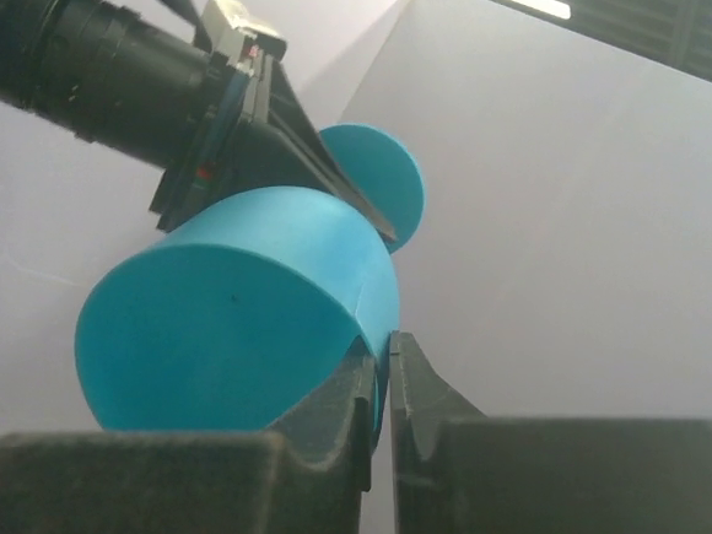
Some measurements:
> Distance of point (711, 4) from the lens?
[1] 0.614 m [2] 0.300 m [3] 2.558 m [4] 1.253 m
[3] 2.558 m
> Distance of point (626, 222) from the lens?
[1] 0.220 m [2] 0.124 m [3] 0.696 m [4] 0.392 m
[3] 0.696 m
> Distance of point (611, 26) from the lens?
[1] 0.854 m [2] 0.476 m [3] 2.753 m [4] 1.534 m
[3] 2.753 m
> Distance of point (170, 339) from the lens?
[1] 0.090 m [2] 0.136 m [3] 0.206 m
[2] 0.136 m
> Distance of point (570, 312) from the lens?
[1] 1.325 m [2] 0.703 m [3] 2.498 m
[2] 0.703 m
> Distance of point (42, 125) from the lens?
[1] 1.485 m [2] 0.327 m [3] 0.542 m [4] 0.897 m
[3] 0.542 m
